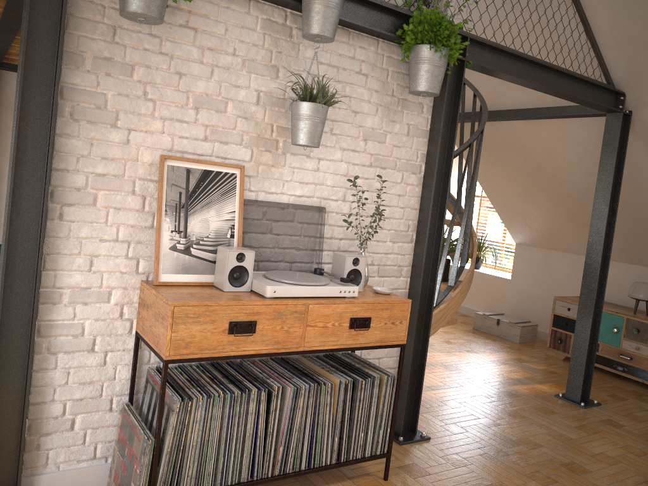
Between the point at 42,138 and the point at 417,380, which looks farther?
the point at 417,380

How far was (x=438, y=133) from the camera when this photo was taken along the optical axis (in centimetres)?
337

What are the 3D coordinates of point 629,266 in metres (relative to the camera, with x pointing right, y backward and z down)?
(3.24, -5.95, 0.50)

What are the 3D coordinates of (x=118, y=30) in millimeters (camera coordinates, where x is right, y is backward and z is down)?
(-881, -2399, -806)

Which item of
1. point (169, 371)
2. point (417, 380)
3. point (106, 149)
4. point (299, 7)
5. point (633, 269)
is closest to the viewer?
point (106, 149)

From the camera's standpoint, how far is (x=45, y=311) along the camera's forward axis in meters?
2.37

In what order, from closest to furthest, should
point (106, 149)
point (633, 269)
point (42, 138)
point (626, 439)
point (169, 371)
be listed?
1. point (42, 138)
2. point (106, 149)
3. point (169, 371)
4. point (626, 439)
5. point (633, 269)

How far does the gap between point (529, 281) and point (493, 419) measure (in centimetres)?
334

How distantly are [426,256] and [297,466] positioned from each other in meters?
1.48

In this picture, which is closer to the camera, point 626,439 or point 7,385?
point 7,385

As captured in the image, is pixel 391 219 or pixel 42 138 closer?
pixel 42 138

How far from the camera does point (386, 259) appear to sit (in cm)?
336

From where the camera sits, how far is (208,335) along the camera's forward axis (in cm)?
229

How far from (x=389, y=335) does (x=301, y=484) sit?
860 millimetres

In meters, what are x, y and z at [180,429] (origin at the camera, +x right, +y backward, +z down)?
(-0.59, -2.29, 0.86)

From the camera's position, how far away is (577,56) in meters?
4.10

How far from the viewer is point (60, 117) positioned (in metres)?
2.32

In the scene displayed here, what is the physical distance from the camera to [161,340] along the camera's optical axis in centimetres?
225

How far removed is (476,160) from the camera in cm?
413

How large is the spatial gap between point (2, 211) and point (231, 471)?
5.24 metres

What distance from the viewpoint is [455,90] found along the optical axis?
3.45m

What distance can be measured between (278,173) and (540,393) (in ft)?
10.5

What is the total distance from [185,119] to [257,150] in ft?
1.29
